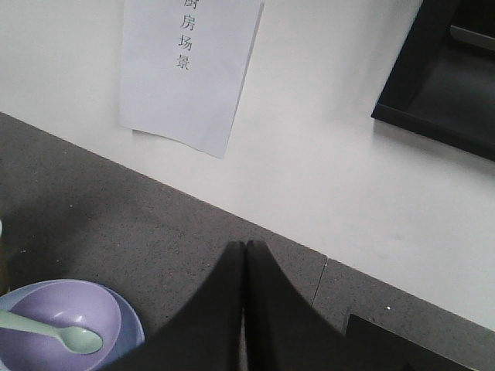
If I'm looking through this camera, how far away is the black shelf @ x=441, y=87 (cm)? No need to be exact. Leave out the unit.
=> 46
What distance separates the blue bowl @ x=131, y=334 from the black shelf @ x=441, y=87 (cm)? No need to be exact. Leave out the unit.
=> 48
